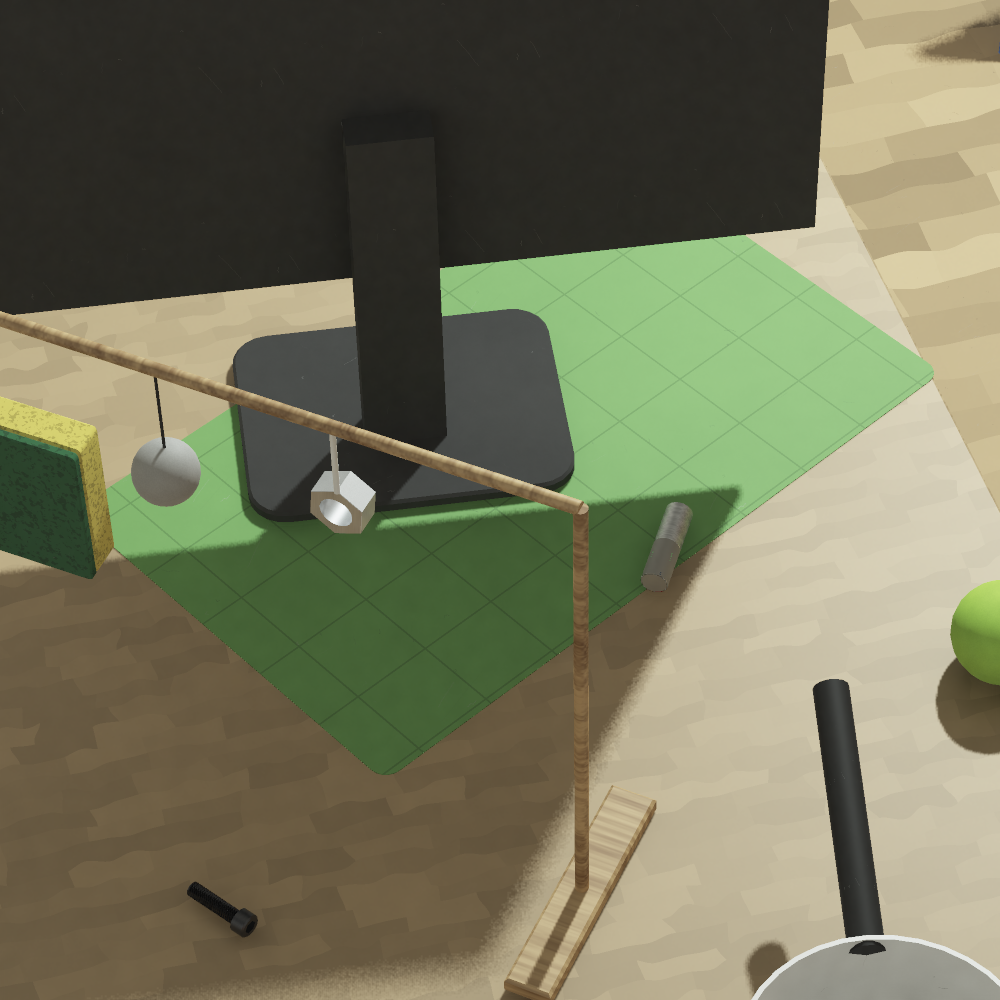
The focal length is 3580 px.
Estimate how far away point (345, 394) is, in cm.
244.1
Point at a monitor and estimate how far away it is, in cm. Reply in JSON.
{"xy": [391, 189], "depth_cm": 224.1}
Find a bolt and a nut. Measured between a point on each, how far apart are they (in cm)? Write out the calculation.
Bolt: pixel (224, 910), depth ≈ 215.3 cm
Nut: pixel (344, 504), depth ≈ 199.2 cm
Gap in the image plane ≈ 25.7 cm
Depth gap = 215.3 - 199.2 = 16.1 cm
Total distance = √(gap in the image plane² + depth gap²) = √(25.7² + 16.1²) = 30.3 cm
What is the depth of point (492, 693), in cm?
227.5
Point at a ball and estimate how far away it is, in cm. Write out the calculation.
Pixel: (165, 472)
Opposite edges: (131, 472), (200, 472)
Apparent size = 200 - 131 = 69 px
Actual size ≈ 3.9 cm
Distance from the camera = focal length × actual size / apparent size = 3580 × 3.9 / 69 = 202.3 cm
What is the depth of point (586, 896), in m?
2.154
